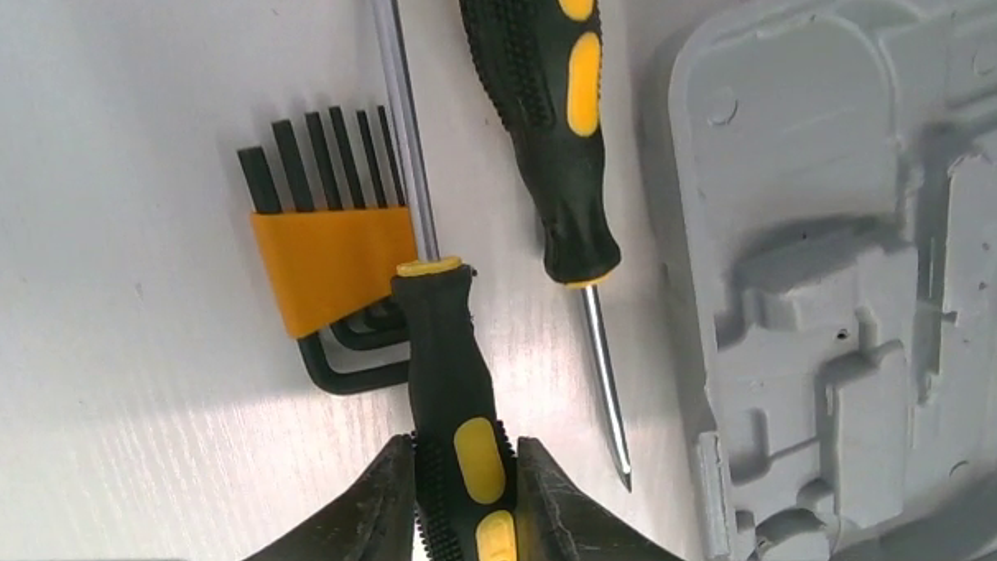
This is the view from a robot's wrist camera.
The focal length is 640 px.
**Is the screwdriver at (533, 30) on the gripper's line, within 4 cm? Reply YES or NO.**
NO

**Is the tool case at (820, 137) on the gripper's line, within 5 cm? Reply YES or NO.**
NO

**What is the forward (approach-axis) distance from the jaw tips to the tool case at (820, 137)?**
6.6 cm

**how far do the fingers have to go forward to get to the screwdriver at (533, 30)**
4.2 cm

